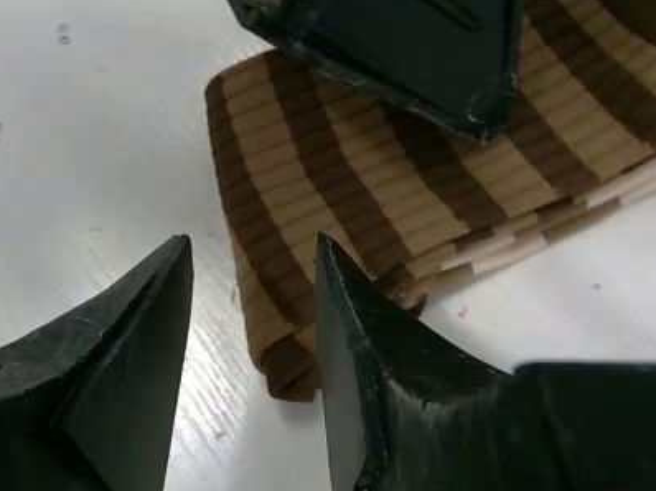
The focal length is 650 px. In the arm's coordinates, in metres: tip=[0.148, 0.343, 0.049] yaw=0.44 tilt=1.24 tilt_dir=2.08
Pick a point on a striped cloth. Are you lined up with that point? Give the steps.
Striped cloth: pixel (653, 30)
Where the gripper would land if lowered vertically: (272, 276)
Offset right in the picture ≈ 0.105 m
Offset up in the picture ≈ 0.064 m
Picture right, in the arm's axes = (cos(yaw), sin(yaw)) = (cos(0.44), sin(0.44)) = (0.905, 0.426)
Picture up, in the arm's axes = (-sin(yaw), cos(yaw)) = (-0.426, 0.905)
Move = offset right × picture right + offset up × picture up = 0.105 × (0.905, 0.426) + 0.064 × (-0.426, 0.905) = (0.068, 0.103) m
Target = tip + move = (0.148, 0.343) + (0.068, 0.103) = (0.216, 0.446) m
Distance to move = √(0.068² + 0.103²) = 0.123 m
Lined up (within 0.02 m)? 0.123 ≥ 0.02, so no
